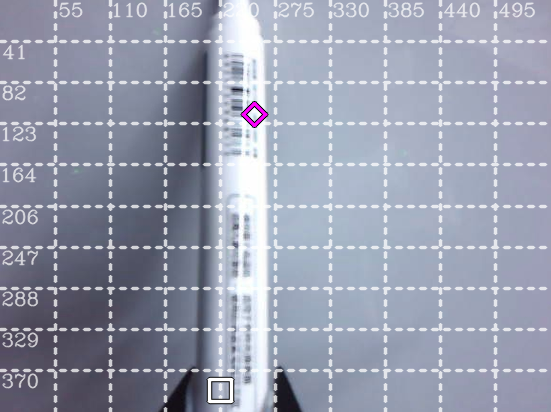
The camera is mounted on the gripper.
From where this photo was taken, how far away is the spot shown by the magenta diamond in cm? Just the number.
9.7
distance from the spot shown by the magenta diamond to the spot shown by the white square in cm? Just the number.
5.7
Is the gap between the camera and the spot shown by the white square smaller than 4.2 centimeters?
no
